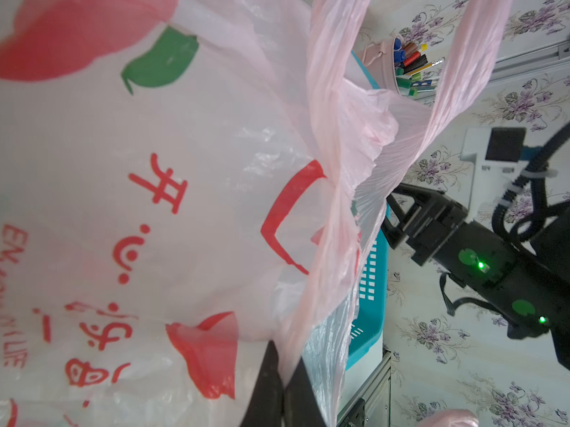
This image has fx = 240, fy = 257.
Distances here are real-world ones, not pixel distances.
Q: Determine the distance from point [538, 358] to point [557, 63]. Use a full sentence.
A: Point [538, 358] and point [557, 63] are 618 millimetres apart.
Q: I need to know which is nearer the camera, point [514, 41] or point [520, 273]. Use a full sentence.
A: Of point [514, 41] and point [520, 273], the lower depth value goes to point [520, 273].
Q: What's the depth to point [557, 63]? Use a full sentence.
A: The camera is separated from point [557, 63] by 519 millimetres.
